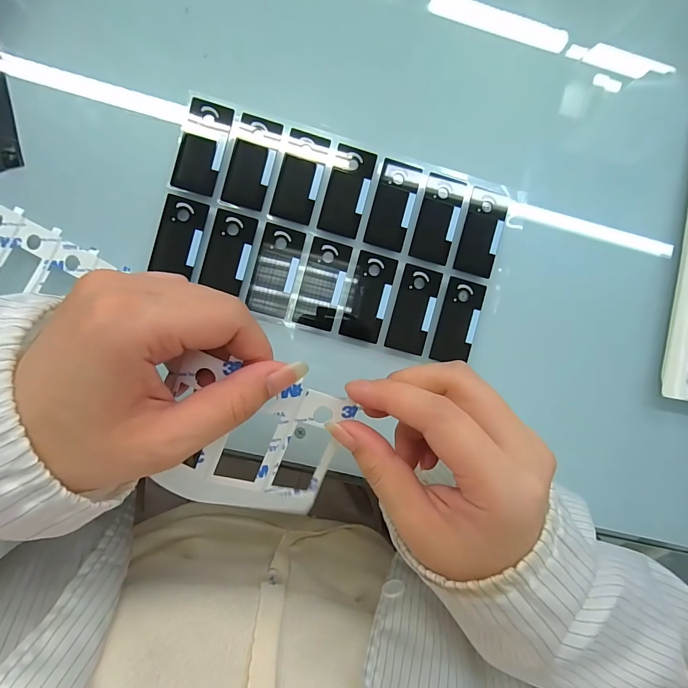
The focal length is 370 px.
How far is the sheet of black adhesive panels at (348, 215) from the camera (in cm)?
25.1
